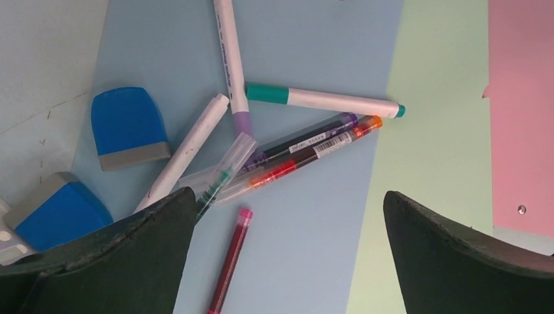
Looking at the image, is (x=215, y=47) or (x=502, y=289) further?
(x=215, y=47)

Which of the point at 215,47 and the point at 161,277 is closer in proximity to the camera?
the point at 161,277

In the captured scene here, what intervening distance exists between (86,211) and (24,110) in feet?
0.284

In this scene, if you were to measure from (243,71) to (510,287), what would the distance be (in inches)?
8.75

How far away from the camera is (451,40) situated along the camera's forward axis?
0.901 ft

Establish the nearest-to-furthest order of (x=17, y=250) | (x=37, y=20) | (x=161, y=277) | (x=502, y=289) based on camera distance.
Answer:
(x=502, y=289) → (x=161, y=277) → (x=17, y=250) → (x=37, y=20)

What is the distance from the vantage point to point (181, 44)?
0.814 ft

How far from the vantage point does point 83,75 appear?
0.240 m

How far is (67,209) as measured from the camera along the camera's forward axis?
215 mm

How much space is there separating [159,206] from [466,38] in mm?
285

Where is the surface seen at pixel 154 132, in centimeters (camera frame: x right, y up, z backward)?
(-8.2, 1.7, -22.5)

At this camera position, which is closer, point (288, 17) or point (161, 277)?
point (161, 277)

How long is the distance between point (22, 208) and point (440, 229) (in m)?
0.239

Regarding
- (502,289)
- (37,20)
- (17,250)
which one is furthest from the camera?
(37,20)

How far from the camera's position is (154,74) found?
24.6 centimetres

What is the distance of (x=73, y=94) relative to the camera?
0.783 ft

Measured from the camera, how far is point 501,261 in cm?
6.9

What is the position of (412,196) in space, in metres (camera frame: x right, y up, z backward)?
(0.112, -0.032, -0.266)

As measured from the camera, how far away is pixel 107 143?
22.1 cm

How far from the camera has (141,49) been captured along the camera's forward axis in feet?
0.805

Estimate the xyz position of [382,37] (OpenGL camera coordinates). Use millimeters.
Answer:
(86, 97, -265)

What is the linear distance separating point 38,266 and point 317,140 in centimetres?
19.8

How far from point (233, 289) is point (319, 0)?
23.3cm
